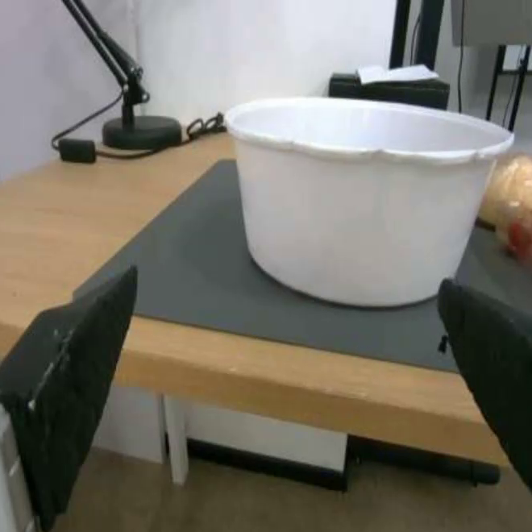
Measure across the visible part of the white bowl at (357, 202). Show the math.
Actual span ≈ 17.7 cm
Edges: (241, 191), (476, 214)
Span in pixels = √((476 - 241)² + (214 - 191)²) = 236 px
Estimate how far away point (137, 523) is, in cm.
107.3
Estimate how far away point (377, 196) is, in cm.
25.5
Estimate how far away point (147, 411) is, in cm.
117.1
